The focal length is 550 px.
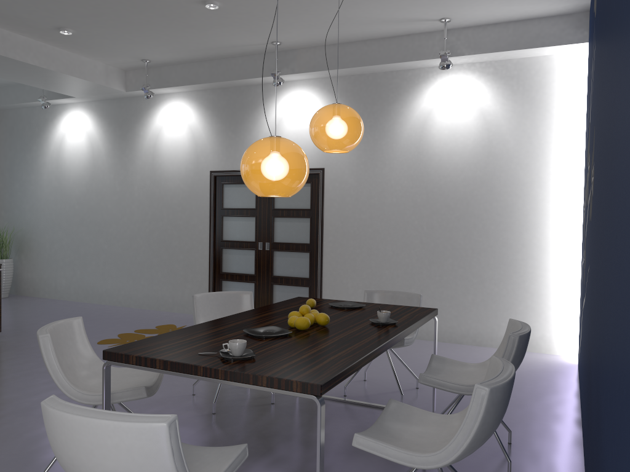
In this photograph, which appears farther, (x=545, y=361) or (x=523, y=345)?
(x=545, y=361)

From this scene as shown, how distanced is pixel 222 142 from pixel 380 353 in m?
5.45

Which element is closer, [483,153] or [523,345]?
[523,345]

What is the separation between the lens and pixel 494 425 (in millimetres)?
2148

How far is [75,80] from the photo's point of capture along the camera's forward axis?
7.25 metres

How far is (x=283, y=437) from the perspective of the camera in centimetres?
351

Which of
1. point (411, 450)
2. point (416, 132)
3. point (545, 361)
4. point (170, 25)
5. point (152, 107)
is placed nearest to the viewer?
point (411, 450)

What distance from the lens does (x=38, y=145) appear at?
29.9 ft

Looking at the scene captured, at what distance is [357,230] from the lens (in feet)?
22.2

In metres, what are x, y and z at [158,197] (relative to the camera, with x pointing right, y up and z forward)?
(-2.32, 0.57, 8.08)

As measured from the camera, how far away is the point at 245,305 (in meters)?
4.49

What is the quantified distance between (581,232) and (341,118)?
11.7ft

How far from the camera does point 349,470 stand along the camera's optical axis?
3074 mm

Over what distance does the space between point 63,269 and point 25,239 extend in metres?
1.03

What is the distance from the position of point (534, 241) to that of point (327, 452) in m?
3.69

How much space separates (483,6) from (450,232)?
241 centimetres

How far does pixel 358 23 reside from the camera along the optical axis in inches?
228

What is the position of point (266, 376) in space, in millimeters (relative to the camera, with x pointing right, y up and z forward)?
(-193, -562, 2182)

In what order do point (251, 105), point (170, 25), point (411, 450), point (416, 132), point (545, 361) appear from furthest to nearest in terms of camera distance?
point (251, 105), point (416, 132), point (170, 25), point (545, 361), point (411, 450)

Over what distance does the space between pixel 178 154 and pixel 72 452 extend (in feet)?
21.6

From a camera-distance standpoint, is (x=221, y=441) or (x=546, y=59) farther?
(x=546, y=59)

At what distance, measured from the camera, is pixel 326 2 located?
526 cm

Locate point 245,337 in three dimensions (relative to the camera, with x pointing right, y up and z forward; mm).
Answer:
(-367, -535, 2868)
